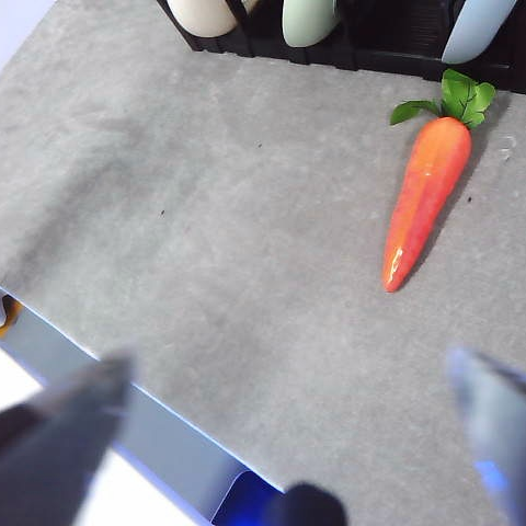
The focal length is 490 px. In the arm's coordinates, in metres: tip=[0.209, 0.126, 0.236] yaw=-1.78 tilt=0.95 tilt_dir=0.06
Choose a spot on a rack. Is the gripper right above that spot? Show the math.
Rack: at (376, 45)
Spot straight below the gripper: (414, 471)
Offset right in the image: about 0.011 m, after correcting for the viewing angle (in raw pixels, the point is left of the landing spot)
Offset up in the image: about 0.370 m
Image right, in the arm's axes = (cos(yaw), sin(yaw)) = (cos(-1.78), sin(-1.78)) = (-0.208, -0.978)
Image up, in the arm's axes = (-sin(yaw), cos(yaw)) = (0.978, -0.208)
Move = offset right * image right + offset up * image up = 0.011 * (-0.208, -0.978) + 0.370 * (0.978, -0.208) = (0.360, -0.088) m
Goal = tip + move = (0.209, 0.126) + (0.360, -0.088) = (0.569, 0.038) m
Distance to move = sqrt(0.360^2 + (-0.088)^2) = 0.371 m
Lined up (within 0.02 m)? 0.371 >= 0.02, so no
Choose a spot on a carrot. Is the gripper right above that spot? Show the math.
Carrot: at (425, 197)
Spot straight below the gripper: (414, 471)
Offset right in the image: about 0.035 m
Offset up in the image: about 0.184 m
Image right, in the arm's axes = (cos(yaw), sin(yaw)) = (cos(-1.78), sin(-1.78)) = (-0.208, -0.978)
Image up, in the arm's axes = (-sin(yaw), cos(yaw)) = (0.978, -0.208)
Move = offset right * image right + offset up * image up = 0.035 * (-0.208, -0.978) + 0.184 * (0.978, -0.208) = (0.173, -0.073) m
Goal = tip + move = (0.209, 0.126) + (0.173, -0.073) = (0.382, 0.053) m
Distance to move = sqrt(0.173^2 + (-0.073)^2) = 0.188 m
Lined up (within 0.02 m)? 0.188 >= 0.02, so no
